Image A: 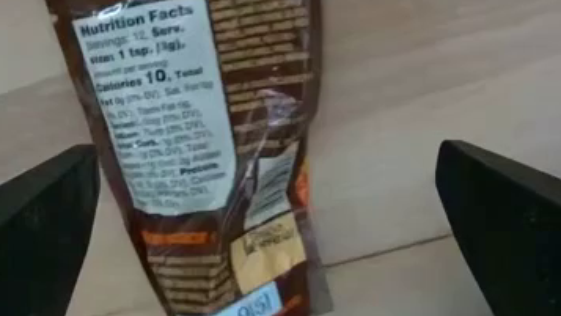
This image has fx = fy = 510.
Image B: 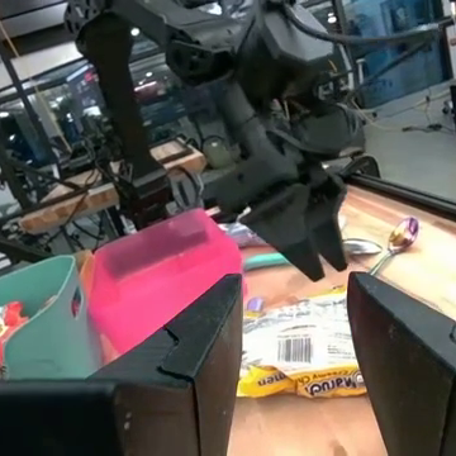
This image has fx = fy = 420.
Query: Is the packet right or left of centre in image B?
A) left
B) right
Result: B) right
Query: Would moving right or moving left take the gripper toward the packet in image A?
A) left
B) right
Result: A) left
